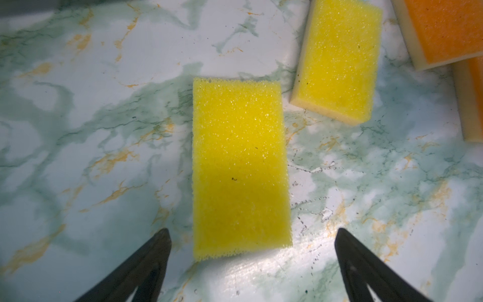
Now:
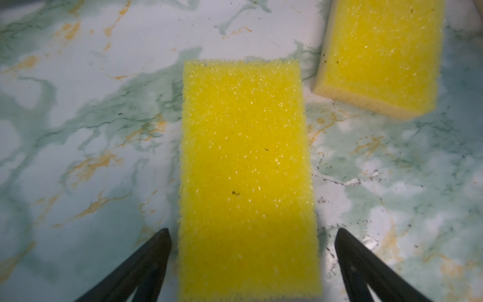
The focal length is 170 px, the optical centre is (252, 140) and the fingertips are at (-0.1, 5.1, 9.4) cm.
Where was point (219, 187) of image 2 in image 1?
[222, 175]
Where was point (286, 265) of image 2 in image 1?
[269, 228]
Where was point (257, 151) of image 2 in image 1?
[250, 149]
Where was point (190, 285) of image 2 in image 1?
[202, 243]
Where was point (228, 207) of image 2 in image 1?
[228, 189]
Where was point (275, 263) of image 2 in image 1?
[261, 226]
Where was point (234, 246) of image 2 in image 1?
[233, 215]
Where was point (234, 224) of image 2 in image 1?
[233, 200]
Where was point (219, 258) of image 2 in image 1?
[223, 224]
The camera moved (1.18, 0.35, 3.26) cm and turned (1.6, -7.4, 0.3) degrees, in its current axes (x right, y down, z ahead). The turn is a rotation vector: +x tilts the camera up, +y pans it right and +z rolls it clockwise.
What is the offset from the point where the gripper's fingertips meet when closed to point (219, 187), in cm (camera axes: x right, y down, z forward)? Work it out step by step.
In image 1: (222, 175)
Lens distortion: small
Without the rotation = (222, 175) rotated by (-1.6, 7.4, -0.3) degrees = (244, 180)
Disparity in x = 244 - 219 = 25 px
Pixels from centre = 244 - 252 = -8 px
Depth = (focal length * move right - pixels from centre * move ahead) / disparity = (170 * 1.18 - (-8) * 3.26) / 25 = (200.6 - (-26.08)) / 25 = 226.68 / 25 = 9.1 cm
Right of the camera = (x - centre x) * depth / focal length = (219 - 252) * 9.1 / 170 = -1.8 cm
Down from the camera = (y - centre y) * depth / focal length = (187 - 140) * 9.1 / 170 = 2.5 cm
Offset = (right, down, depth) - fingertips = (-1.8, 2.5, 9.1) - (-0.1, 5.1, 9.4) = (-1.7, -2.6, -0.3) cm
Between the fingers? no
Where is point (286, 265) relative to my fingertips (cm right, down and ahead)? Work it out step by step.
In image 1: (269, 228)
Lens distortion: small
Without the rotation = (269, 228) rotated by (-1.6, 7.4, -0.3) degrees = (293, 236)
Disparity in y = 236 - 265 = -29 px
Pixels from centre = 236 - 140 = 96 px
Depth = (focal length * move down - pixels from centre * move ahead) / disparity = (170 * 0.35 - 96 * 3.26) / (-29) = (59.5 - 312.96) / (-29) = -253.46 / (-29) = 8.7 cm
Right of the camera ≈ 1.8 cm
Down from the camera ≈ 6.1 cm
Offset = (right, down, depth) - fingertips = (1.8, 6.1, 8.7) - (-0.1, 5.1, 9.4) = (1.9, 1.0, -0.7) cm
Between the fingers? yes
